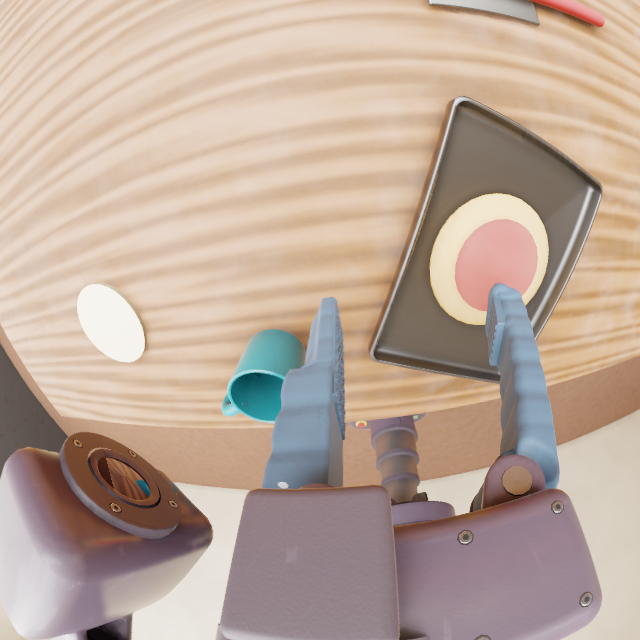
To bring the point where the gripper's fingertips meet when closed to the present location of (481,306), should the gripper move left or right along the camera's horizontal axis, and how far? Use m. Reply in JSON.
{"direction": "right", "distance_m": 0.120}

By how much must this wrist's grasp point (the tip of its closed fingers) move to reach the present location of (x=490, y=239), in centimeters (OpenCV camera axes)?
(11.3, -5.9, -1.6)

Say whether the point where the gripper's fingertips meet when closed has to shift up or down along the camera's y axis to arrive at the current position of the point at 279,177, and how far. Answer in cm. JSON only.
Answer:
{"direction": "up", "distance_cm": 9.9}

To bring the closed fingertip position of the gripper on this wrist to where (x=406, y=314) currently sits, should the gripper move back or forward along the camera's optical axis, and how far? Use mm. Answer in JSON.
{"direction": "forward", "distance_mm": 33}

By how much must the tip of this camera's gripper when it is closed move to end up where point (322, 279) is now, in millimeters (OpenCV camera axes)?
(-12, -31, 25)

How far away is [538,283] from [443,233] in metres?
0.107

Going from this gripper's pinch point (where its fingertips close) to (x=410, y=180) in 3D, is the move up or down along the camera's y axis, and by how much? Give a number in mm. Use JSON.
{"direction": "up", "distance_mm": 97}

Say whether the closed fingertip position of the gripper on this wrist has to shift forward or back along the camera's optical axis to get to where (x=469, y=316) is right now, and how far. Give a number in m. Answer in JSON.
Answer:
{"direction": "forward", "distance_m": 0.023}

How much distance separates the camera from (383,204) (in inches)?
7.66

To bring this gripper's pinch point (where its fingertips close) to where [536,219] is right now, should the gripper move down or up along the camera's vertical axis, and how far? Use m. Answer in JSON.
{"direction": "up", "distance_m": 0.078}

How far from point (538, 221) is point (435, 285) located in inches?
4.15

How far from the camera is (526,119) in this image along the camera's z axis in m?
0.145

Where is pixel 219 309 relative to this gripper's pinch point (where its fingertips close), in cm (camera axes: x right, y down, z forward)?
(-10.3, -0.8, 4.4)

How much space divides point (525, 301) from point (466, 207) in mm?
106

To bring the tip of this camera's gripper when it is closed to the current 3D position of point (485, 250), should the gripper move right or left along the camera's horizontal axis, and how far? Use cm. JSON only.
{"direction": "right", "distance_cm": 11.1}

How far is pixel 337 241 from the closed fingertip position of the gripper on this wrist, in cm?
5.8

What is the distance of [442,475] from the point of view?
6.036 feet

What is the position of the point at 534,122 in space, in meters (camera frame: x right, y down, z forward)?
(0.165, -0.152, 0.145)

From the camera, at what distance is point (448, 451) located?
5.455 feet

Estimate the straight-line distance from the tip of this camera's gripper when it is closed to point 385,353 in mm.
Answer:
74
